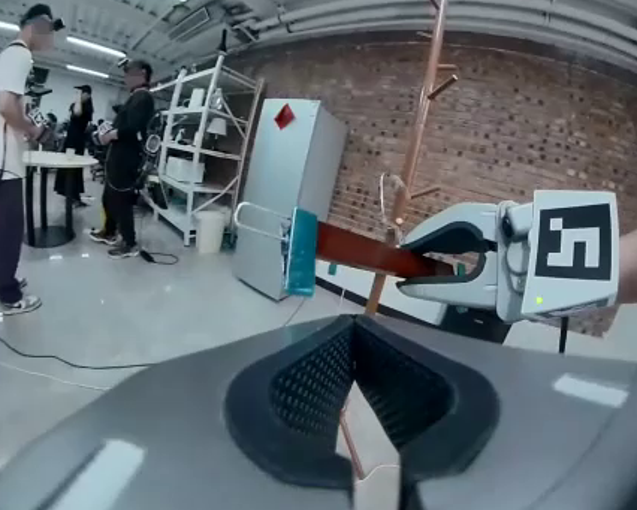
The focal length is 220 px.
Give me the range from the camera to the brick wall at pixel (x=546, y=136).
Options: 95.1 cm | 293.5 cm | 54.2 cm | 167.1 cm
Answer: 95.1 cm
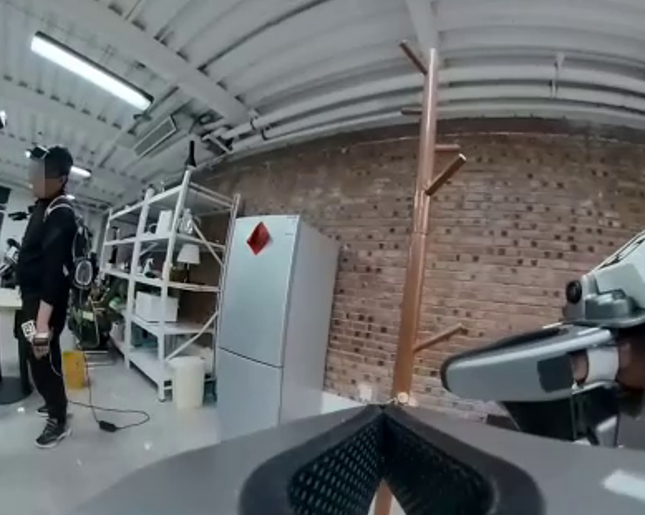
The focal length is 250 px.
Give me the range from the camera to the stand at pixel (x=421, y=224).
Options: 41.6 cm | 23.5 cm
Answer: 41.6 cm
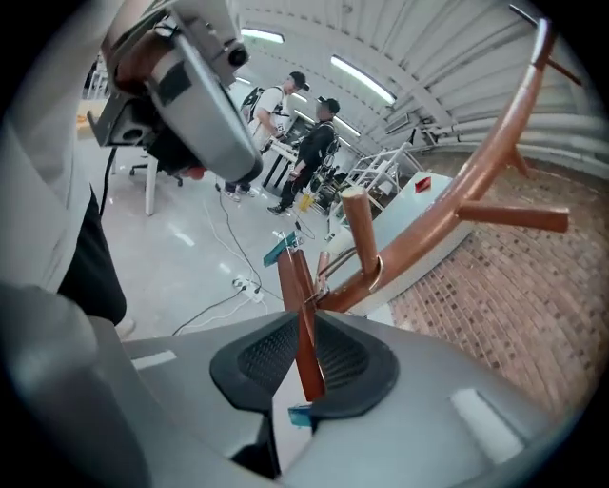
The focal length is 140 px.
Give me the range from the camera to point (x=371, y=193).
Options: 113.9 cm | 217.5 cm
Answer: 217.5 cm
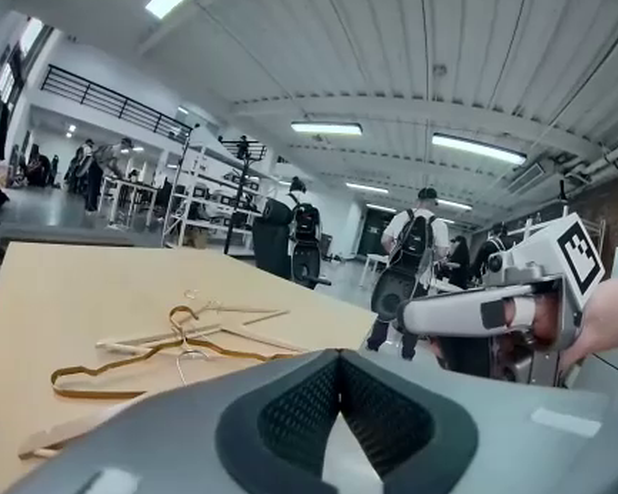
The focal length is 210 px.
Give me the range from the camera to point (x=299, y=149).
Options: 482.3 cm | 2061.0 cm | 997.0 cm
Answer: 482.3 cm
